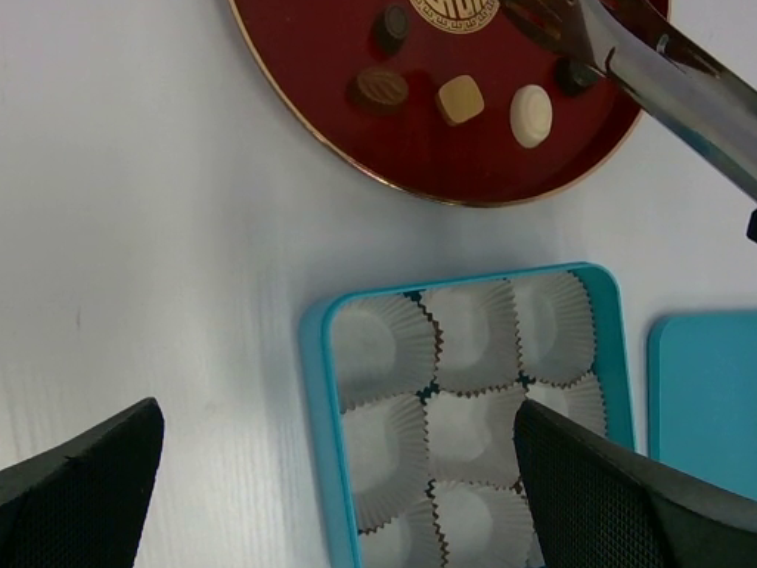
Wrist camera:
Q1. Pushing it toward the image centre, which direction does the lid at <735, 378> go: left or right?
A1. Left

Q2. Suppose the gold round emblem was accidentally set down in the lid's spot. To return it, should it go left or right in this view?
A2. Left

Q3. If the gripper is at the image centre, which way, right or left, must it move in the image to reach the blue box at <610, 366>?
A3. Right

